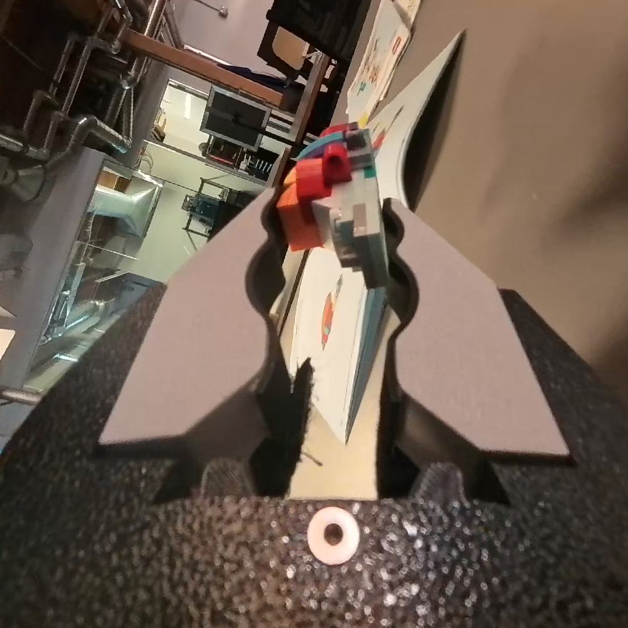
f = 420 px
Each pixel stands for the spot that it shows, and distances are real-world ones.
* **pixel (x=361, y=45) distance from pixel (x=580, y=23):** 52.8 centimeters
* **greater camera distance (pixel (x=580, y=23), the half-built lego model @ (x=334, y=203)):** Pixel (x=580, y=23)
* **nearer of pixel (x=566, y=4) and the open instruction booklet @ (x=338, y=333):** Pixel (x=566, y=4)
